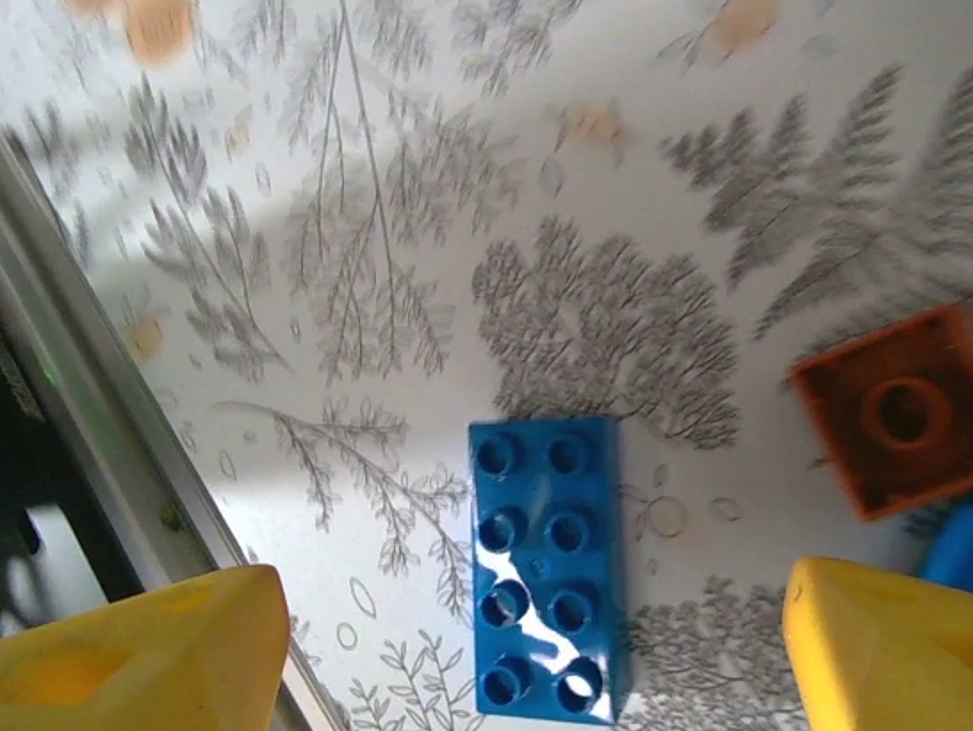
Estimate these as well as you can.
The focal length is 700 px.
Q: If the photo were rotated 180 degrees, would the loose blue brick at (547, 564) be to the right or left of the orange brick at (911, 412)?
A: right
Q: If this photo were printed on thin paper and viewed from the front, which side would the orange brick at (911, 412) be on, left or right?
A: right
